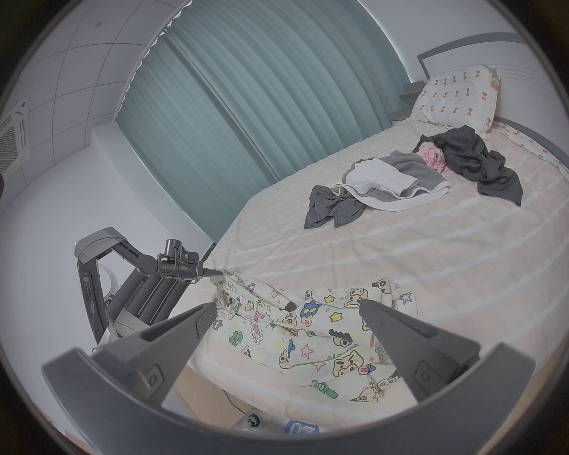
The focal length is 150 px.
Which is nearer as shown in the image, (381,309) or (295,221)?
(381,309)

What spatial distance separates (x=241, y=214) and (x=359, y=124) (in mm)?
1391

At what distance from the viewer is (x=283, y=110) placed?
4.043ft

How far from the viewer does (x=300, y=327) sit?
0.272m

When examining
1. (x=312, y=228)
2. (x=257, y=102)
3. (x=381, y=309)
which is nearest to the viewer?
(x=381, y=309)

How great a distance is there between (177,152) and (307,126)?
1628 millimetres

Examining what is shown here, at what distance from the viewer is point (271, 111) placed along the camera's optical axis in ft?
4.096

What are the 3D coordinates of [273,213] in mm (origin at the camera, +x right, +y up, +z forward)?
(-63, 87, 907)

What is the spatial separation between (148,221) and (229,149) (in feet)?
5.068

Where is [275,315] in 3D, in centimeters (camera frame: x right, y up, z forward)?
(-2.2, -21.0, 33.6)

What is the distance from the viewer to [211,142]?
4.920ft

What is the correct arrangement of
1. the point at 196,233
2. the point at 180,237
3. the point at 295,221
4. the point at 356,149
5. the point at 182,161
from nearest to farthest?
the point at 295,221 → the point at 356,149 → the point at 182,161 → the point at 180,237 → the point at 196,233

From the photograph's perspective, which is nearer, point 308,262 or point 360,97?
point 308,262

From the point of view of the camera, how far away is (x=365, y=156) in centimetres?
77.2

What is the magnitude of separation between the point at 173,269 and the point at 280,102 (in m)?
1.546

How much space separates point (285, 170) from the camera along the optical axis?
1.604m

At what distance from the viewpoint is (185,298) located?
0.730 meters

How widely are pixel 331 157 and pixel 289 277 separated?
103.9 cm

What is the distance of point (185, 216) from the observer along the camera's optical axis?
2220 mm

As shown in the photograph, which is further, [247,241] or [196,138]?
[196,138]

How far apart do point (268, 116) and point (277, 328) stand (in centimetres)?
163.5

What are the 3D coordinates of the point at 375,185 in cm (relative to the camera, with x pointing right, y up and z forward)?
(28.2, 13.2, 42.5)

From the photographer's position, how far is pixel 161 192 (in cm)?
194.4
